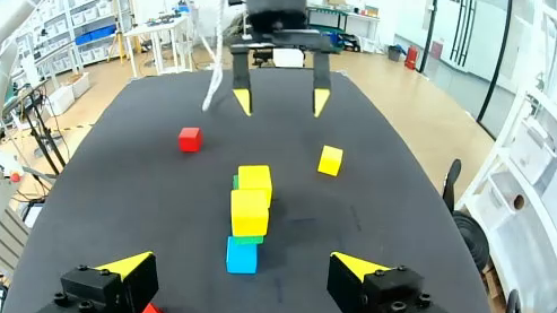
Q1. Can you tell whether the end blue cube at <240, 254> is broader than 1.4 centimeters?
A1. Yes.

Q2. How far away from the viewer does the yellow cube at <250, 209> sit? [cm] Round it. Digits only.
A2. 19

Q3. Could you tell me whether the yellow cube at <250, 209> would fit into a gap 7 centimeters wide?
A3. Yes.

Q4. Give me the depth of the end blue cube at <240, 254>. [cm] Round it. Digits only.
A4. 23

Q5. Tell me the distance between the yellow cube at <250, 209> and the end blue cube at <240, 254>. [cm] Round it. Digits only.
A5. 6

